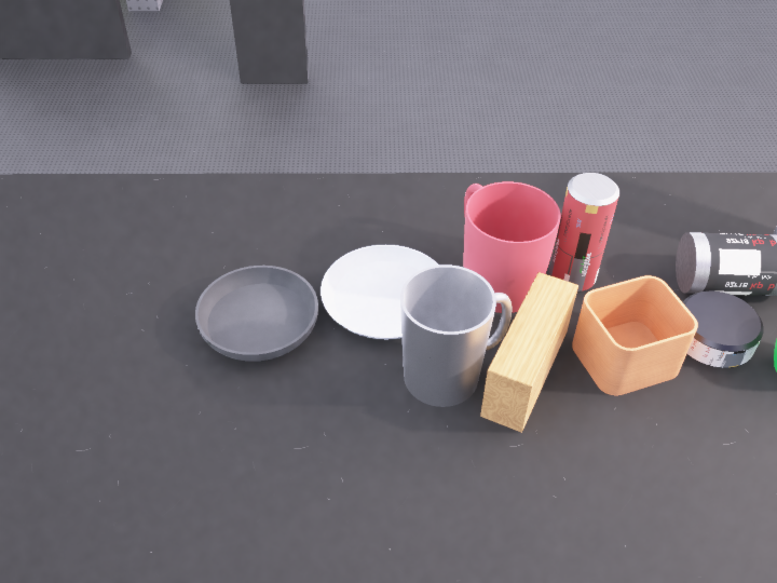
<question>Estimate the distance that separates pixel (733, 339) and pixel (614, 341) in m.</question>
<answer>0.144</answer>
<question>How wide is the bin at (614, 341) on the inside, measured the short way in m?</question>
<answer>0.078</answer>
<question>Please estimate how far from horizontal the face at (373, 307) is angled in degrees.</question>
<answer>0</answer>
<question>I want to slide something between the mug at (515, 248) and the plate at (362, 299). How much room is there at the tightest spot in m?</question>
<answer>0.018</answer>
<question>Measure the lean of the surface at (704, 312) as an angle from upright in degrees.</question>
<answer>90</answer>
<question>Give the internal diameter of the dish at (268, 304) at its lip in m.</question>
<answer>0.123</answer>
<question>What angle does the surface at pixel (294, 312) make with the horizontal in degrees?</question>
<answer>0</answer>
